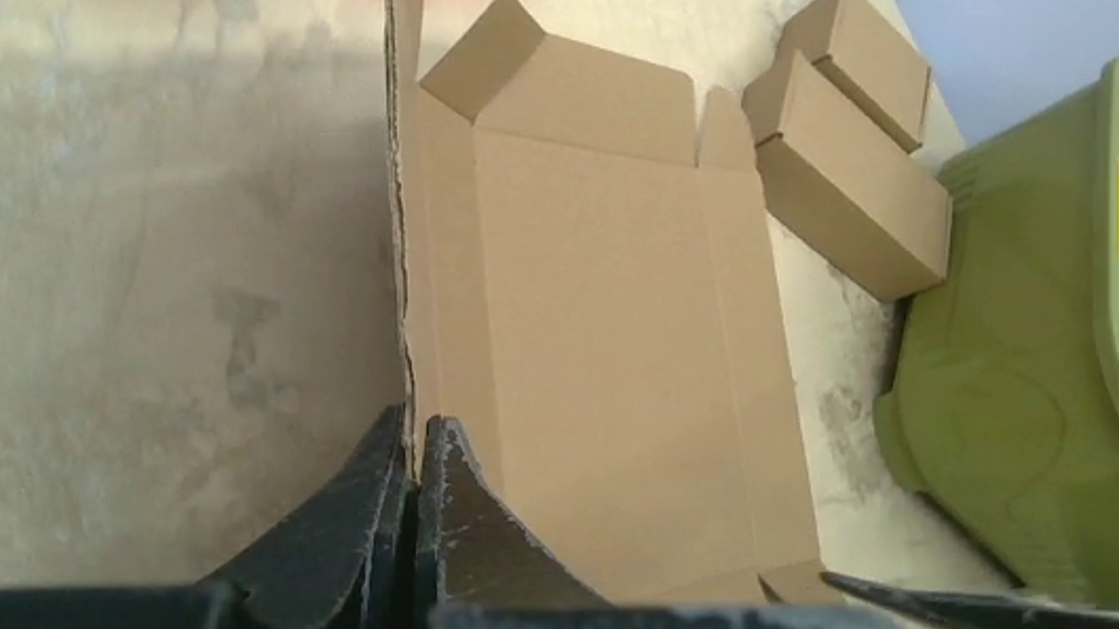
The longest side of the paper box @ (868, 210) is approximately 0.20 meters.
